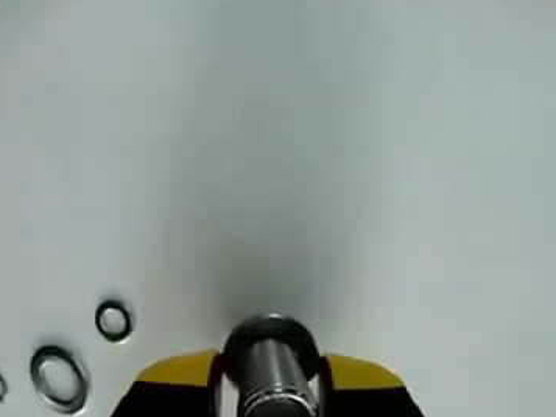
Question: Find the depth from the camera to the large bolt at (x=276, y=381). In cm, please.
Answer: 8 centimeters.

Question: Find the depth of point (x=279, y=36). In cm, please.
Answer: 16 centimeters.

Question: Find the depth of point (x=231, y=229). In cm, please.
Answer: 14 centimeters.

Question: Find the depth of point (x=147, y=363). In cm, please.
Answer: 12 centimeters.

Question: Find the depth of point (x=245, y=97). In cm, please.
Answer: 15 centimeters.

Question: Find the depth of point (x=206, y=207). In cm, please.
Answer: 14 centimeters.

